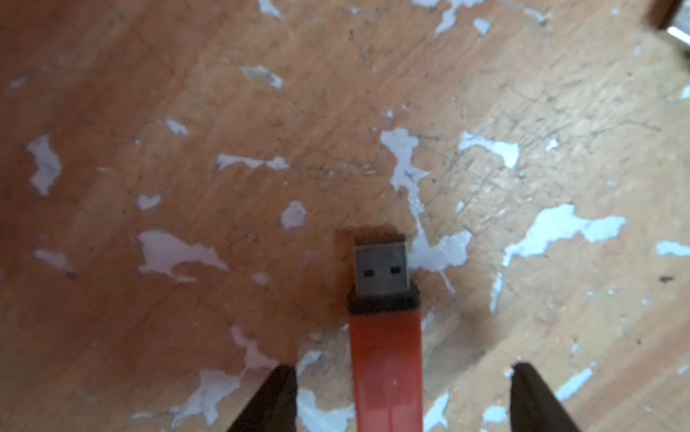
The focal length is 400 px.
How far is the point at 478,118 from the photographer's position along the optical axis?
0.082 meters

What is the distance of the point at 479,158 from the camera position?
8.5cm

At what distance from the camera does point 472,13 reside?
0.241 ft

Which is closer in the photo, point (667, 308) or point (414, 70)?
point (414, 70)

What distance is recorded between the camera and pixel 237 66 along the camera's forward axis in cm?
7.9

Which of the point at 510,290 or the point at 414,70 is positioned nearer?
the point at 414,70

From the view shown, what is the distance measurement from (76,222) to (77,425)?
4.9 cm

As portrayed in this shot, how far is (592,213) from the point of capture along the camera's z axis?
0.090 metres

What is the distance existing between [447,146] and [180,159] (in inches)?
2.19

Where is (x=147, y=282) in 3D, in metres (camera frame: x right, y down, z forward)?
(-0.042, 0.013, 0.097)

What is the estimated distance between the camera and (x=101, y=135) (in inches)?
3.32

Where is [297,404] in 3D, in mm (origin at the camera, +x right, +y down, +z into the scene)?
(-11, 44, 110)

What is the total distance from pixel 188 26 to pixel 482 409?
4.44 inches

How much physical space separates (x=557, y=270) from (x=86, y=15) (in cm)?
11.2

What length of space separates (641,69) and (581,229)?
3.7 cm

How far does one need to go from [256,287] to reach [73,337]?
0.041m

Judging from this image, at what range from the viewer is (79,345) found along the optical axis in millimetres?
103

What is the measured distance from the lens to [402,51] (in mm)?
77

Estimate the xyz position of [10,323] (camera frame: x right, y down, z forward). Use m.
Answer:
(-0.070, 0.020, 0.100)

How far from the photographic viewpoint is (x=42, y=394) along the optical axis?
108mm

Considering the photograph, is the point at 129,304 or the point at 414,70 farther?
the point at 129,304
